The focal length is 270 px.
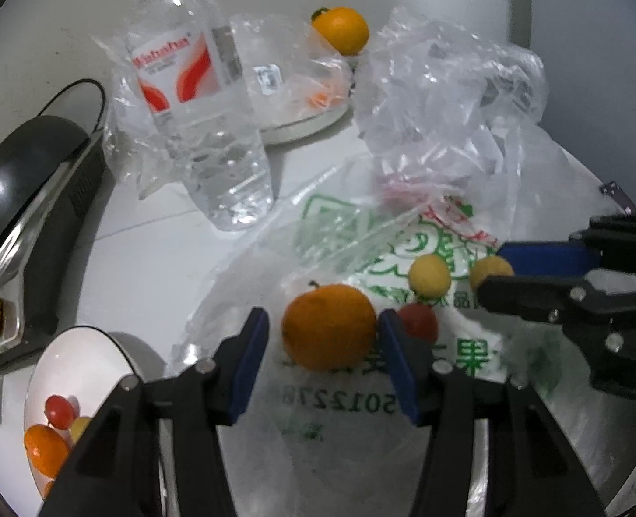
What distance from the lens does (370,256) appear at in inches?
6.68

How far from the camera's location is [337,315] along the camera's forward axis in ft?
0.357

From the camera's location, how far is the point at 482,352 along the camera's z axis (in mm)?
123

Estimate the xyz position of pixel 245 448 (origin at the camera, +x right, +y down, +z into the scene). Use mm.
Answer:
(-36, 96, 107)

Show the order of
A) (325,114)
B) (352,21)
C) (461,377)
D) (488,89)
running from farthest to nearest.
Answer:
(352,21)
(325,114)
(488,89)
(461,377)

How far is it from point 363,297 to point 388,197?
0.068m

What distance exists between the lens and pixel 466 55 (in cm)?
11.4

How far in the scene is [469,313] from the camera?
139 millimetres

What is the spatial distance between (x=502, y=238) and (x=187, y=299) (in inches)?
8.52

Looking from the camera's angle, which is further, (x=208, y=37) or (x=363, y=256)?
(x=363, y=256)

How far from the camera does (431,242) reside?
17.0cm

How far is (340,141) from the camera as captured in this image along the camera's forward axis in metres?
0.274

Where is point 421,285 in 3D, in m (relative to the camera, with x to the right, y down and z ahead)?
(0.057, 0.015, 0.140)

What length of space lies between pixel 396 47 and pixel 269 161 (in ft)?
0.576

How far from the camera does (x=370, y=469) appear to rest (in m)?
0.098

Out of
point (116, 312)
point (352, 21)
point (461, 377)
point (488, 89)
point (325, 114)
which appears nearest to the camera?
point (461, 377)

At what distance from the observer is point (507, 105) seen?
0.434 ft

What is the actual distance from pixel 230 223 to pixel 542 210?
0.835ft

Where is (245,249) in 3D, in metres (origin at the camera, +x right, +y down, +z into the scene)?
(-0.037, -0.004, 0.133)

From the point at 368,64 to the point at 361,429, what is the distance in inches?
8.57

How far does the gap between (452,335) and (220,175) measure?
177 mm

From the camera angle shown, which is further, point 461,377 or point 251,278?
point 251,278
